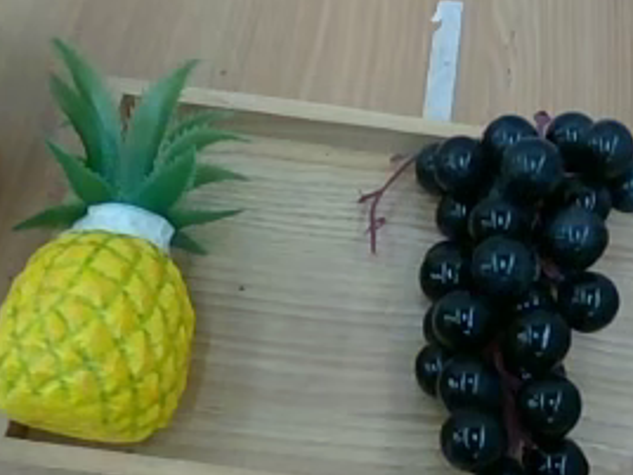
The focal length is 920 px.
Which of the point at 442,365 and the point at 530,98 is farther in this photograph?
the point at 530,98

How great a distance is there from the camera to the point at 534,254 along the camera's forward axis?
0.30 metres

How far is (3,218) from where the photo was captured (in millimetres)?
382

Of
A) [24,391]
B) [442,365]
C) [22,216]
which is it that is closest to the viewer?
[24,391]

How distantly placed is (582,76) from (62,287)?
0.25m

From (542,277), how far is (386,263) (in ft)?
0.23

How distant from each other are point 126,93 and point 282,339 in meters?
0.12

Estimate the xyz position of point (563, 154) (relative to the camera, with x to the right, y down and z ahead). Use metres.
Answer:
(0.090, -0.030, 0.331)

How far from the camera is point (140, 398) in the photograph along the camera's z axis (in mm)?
285

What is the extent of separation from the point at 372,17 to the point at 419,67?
36mm

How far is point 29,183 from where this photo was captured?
1.283 feet

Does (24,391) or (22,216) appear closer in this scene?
(24,391)

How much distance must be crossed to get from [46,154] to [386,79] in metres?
0.14

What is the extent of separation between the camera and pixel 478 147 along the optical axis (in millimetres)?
330

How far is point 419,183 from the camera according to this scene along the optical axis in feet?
1.22

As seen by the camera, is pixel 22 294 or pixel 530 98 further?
pixel 530 98

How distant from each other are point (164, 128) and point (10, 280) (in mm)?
87

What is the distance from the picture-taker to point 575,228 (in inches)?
11.50

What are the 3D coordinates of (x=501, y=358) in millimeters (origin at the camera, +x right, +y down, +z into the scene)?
(60, 39, 289)

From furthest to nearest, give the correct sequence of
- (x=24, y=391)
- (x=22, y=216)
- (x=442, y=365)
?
(x=22, y=216) → (x=442, y=365) → (x=24, y=391)

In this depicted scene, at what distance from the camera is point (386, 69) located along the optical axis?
417mm

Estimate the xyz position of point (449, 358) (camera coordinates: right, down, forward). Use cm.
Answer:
(4.4, 4.0, 29.9)

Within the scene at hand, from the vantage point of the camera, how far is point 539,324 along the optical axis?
0.915 ft
